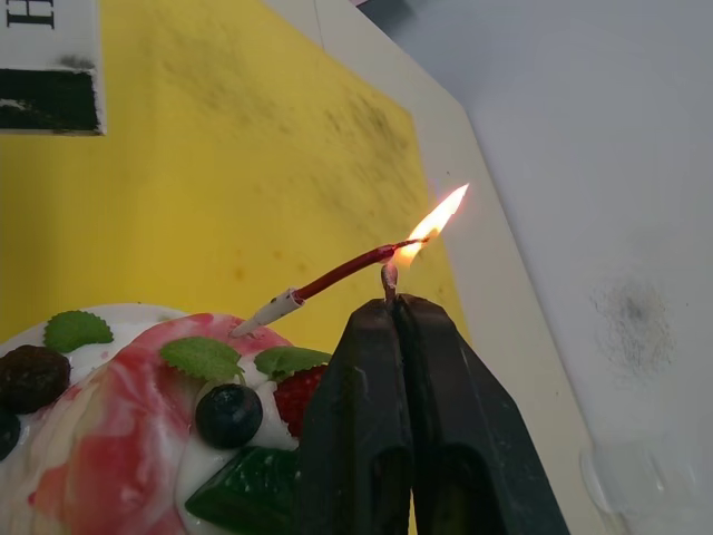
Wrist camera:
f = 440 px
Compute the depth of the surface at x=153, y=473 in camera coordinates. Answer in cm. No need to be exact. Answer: around 9 centimeters
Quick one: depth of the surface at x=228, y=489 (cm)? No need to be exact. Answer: around 9 centimeters
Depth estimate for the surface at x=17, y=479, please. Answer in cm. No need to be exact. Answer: around 11 centimeters
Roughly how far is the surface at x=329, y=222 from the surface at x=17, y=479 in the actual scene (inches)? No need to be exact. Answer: around 9 inches
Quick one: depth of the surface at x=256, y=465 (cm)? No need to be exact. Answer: around 10 centimeters
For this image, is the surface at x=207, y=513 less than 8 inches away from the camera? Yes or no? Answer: yes
